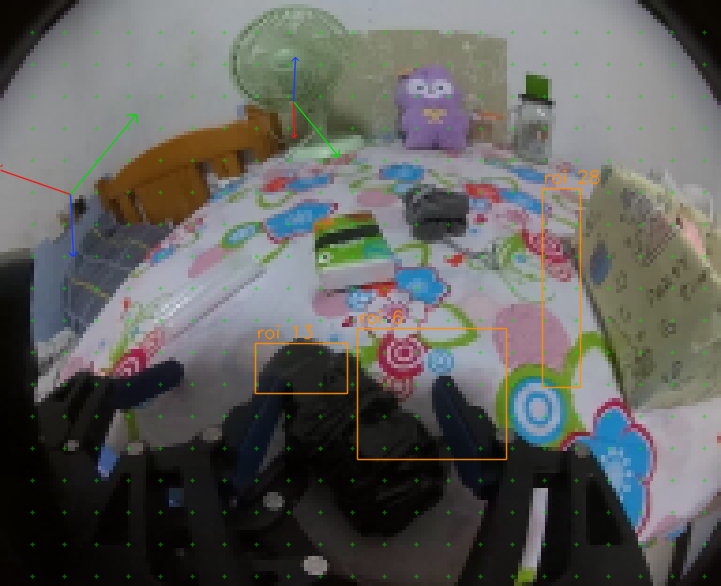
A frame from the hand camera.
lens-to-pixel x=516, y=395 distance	12.7 centimetres
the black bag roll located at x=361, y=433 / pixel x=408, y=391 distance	4.9 centimetres
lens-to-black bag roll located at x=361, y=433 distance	9.7 centimetres
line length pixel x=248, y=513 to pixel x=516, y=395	13.6 centimetres
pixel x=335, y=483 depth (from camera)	9.2 centimetres
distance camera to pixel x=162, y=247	30.2 centimetres
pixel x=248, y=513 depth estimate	6.3 centimetres
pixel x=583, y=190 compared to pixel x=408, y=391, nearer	pixel x=408, y=391
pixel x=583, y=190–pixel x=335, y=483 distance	51.9 centimetres
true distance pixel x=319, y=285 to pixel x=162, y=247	26.3 centimetres
